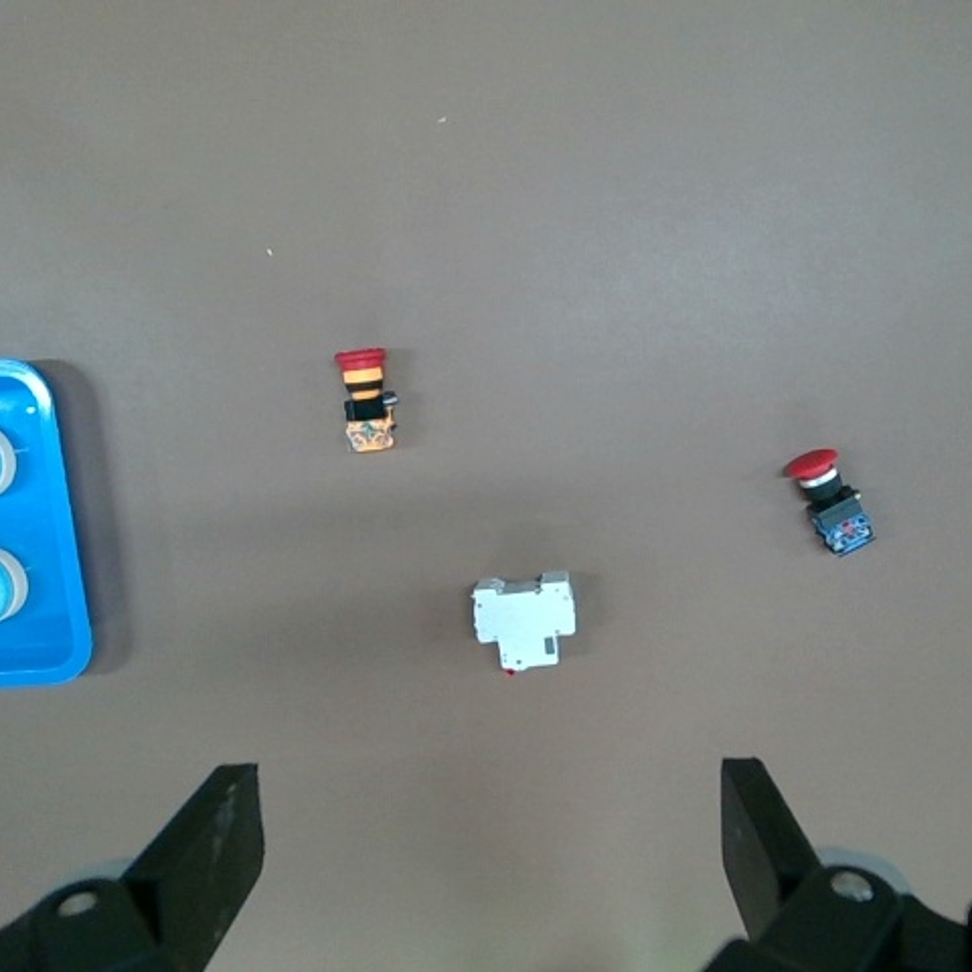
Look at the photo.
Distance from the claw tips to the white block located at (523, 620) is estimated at 446 mm.
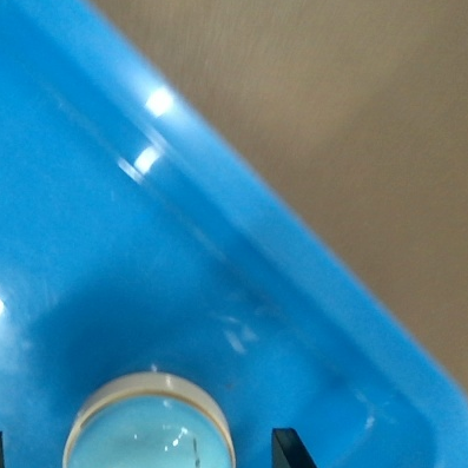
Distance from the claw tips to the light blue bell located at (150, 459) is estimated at 19 mm.
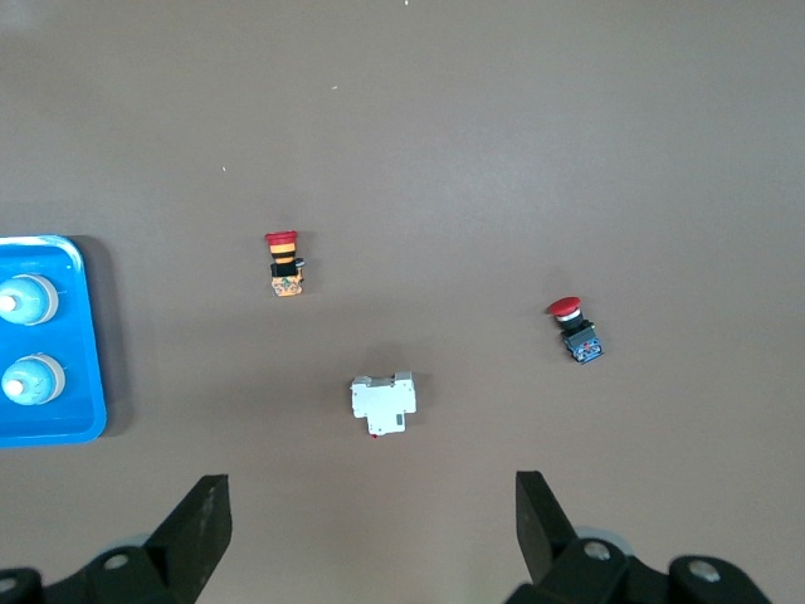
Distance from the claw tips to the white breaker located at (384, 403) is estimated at 438 mm.
